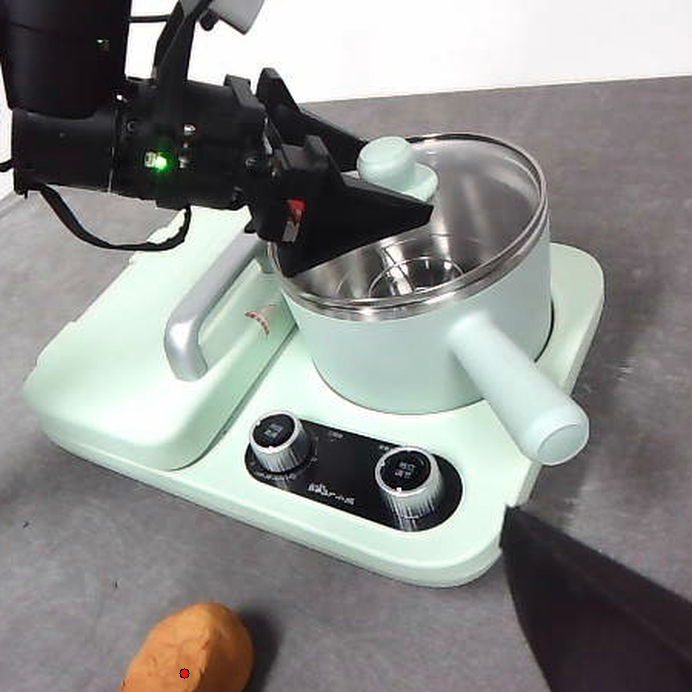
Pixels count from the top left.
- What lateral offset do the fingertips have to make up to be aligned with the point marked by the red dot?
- 3.2 centimetres to the left
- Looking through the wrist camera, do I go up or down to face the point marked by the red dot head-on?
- down
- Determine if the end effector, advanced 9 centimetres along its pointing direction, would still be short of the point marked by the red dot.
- yep
